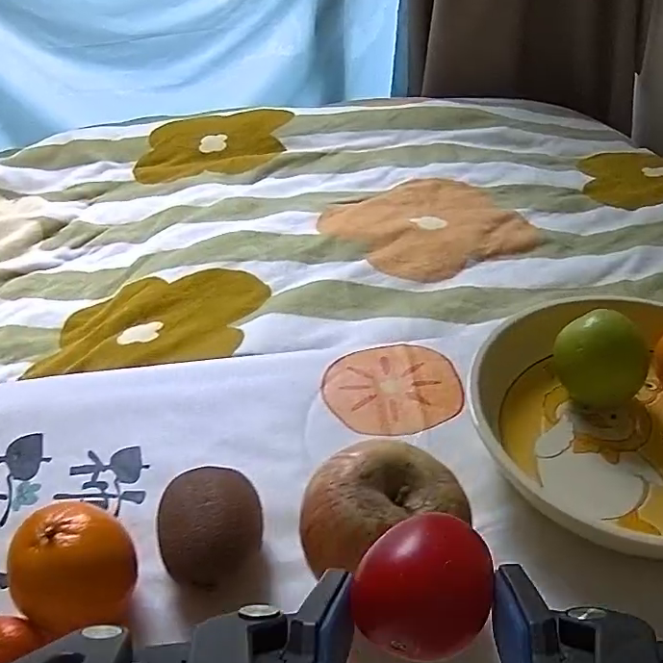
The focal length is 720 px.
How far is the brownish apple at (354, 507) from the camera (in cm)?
28.9
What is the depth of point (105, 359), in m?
0.70
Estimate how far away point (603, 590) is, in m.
0.31
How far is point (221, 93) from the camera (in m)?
1.45
